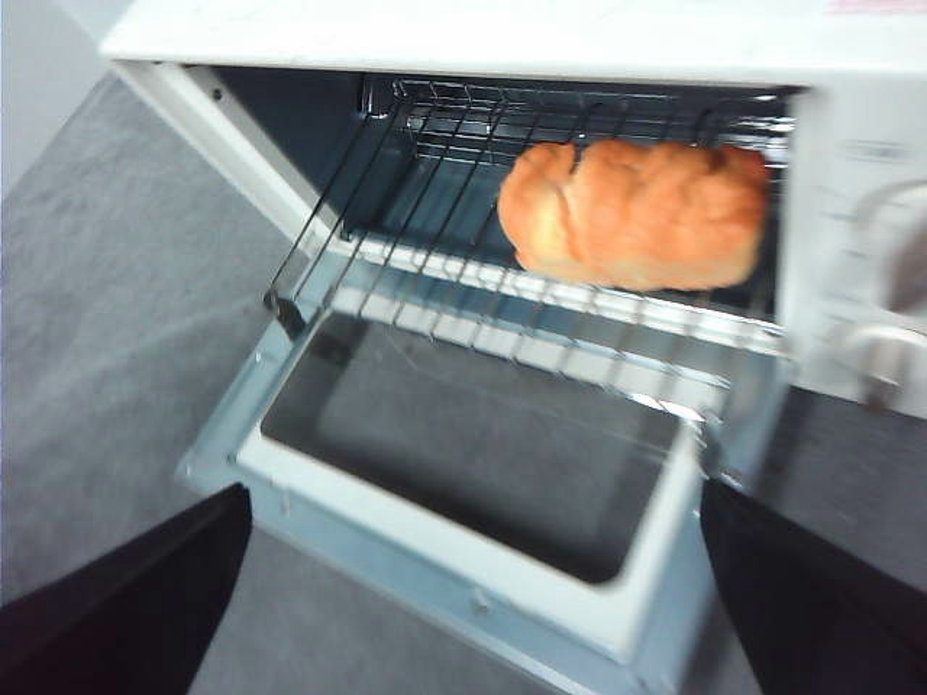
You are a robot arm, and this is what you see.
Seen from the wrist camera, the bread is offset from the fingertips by 7 centimetres to the right.
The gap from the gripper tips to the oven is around 24 centimetres.
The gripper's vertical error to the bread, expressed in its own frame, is 3 centimetres up.
